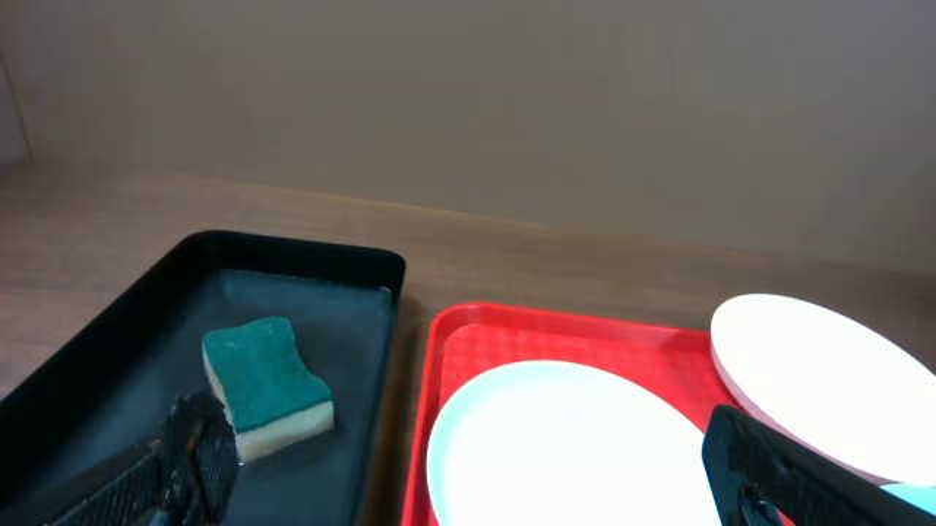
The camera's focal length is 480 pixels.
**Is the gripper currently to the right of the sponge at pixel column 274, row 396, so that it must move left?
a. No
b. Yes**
b.

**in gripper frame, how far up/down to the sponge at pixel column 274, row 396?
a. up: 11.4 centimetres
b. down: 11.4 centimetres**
b.

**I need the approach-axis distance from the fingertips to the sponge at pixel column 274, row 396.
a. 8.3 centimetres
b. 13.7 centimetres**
b.

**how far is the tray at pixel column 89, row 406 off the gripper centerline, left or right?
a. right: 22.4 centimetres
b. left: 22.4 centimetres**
b.

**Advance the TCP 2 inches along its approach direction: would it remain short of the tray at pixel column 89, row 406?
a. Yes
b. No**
a.

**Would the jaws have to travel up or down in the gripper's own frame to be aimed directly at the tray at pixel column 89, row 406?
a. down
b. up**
a.

